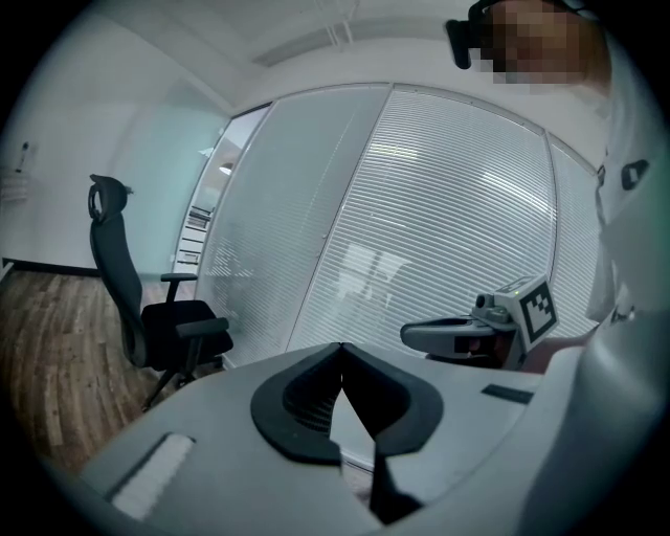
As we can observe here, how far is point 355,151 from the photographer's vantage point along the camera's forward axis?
2.561 feet

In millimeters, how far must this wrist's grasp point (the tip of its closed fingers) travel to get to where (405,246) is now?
631

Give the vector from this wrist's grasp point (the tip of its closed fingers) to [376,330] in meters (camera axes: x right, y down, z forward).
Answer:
(0.173, 0.233, 0.548)

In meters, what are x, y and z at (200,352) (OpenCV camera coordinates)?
(-0.676, 0.438, 0.595)

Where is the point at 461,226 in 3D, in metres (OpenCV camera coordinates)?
(0.542, -0.167, 0.570)

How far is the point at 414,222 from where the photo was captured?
0.645 m

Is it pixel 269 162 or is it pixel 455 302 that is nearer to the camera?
pixel 455 302

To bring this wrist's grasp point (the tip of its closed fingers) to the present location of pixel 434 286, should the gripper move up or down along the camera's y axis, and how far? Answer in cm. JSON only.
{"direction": "down", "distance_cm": 3.4}

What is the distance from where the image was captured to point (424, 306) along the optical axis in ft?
1.965

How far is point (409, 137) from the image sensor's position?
2.208 ft

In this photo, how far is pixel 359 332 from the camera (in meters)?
0.683

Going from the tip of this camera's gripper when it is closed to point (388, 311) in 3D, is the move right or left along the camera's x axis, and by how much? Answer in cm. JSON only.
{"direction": "right", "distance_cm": 22.3}

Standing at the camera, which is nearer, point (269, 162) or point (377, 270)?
point (377, 270)

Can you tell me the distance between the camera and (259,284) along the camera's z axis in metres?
0.931

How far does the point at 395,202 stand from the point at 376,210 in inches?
3.79

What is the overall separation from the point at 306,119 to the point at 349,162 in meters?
0.638

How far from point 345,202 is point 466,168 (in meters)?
0.634

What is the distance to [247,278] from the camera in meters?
0.975

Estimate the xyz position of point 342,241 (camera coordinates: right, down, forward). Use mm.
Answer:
(36, -116, 755)

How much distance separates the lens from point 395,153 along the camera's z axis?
698 mm

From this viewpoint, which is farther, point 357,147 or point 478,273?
point 357,147

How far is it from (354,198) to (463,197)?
51.7 cm

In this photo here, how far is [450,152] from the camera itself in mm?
594

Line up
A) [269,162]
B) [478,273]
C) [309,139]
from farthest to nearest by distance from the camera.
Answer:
[269,162] → [309,139] → [478,273]

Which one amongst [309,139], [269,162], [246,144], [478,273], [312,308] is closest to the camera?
[478,273]

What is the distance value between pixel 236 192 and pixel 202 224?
1549 millimetres

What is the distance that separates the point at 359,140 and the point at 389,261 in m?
0.721
